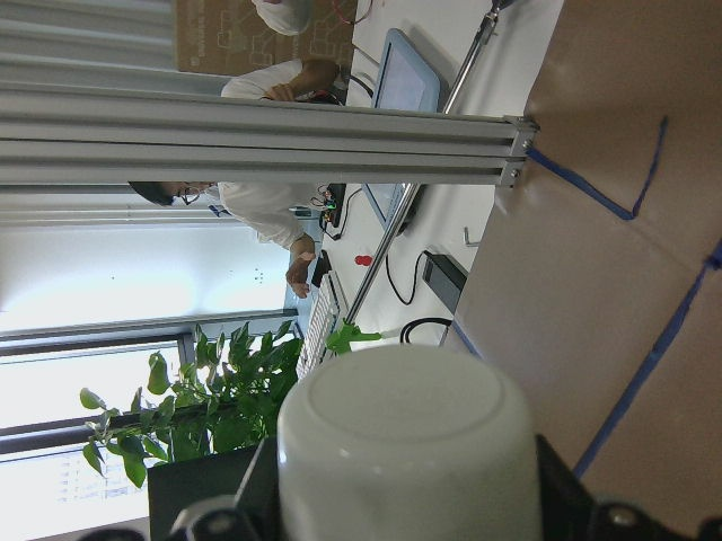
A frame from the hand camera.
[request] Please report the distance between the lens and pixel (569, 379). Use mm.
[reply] 487 millimetres
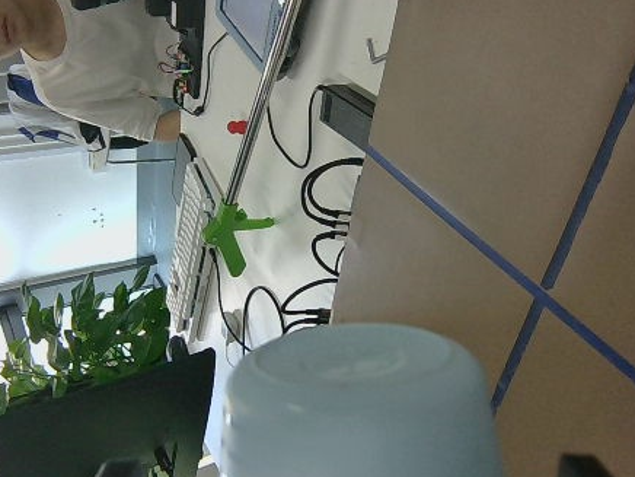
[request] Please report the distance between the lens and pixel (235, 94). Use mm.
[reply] 1077 millimetres
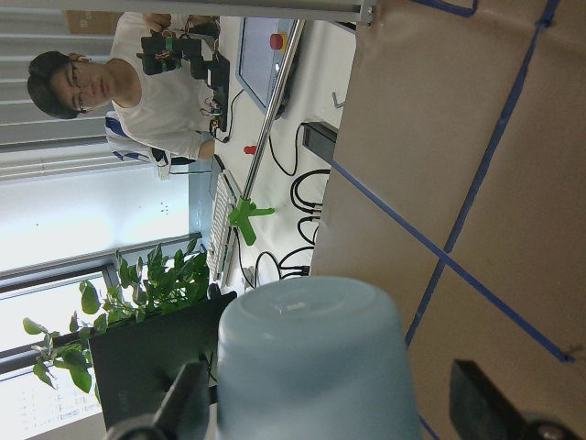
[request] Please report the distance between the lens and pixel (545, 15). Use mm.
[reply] 351 millimetres
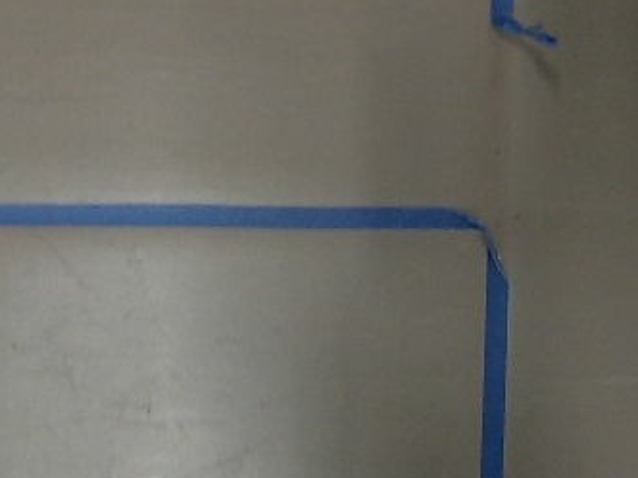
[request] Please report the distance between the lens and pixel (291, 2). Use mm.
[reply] 378 millimetres
